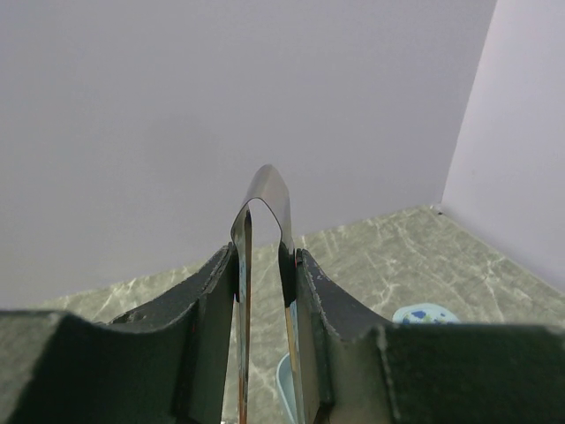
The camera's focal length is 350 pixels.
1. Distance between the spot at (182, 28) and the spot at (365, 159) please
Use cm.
40.4 cm
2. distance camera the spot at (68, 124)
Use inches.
18.1 in
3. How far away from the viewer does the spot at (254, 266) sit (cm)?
63.2 cm
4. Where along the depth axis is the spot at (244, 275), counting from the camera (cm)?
14.4 cm
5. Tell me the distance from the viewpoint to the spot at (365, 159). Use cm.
68.8 cm
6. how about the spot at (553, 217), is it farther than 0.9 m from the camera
No
